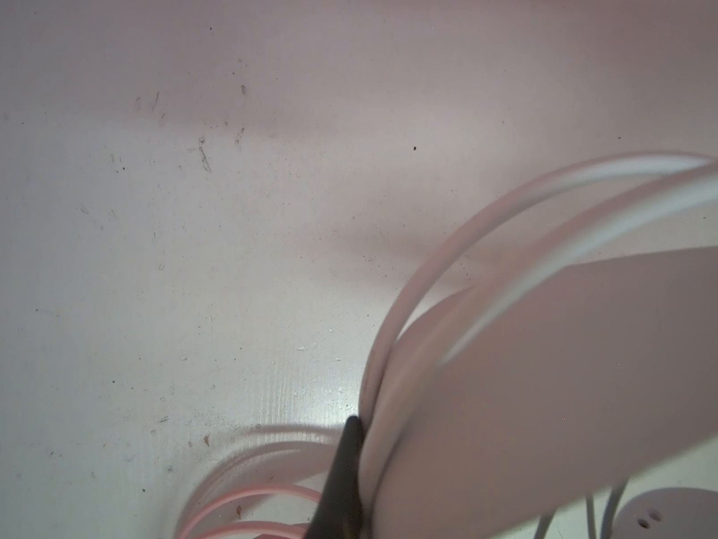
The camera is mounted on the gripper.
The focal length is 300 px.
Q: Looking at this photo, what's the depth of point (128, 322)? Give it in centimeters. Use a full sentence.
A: Point (128, 322) lies at roughly 22.3 cm from the camera.
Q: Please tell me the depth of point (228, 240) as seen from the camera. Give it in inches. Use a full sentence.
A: From where the picture was taken, point (228, 240) is about 8.8 in away.
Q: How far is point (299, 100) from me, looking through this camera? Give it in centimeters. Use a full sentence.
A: Point (299, 100) is at a depth of 21.6 cm.
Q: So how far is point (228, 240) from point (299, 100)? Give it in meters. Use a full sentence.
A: The Euclidean distance from point (228, 240) to point (299, 100) measures 0.108 m.
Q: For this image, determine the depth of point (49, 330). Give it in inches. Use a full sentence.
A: In this image, the depth of point (49, 330) is roughly 8.6 in.
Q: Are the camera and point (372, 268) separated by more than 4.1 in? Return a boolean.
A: true
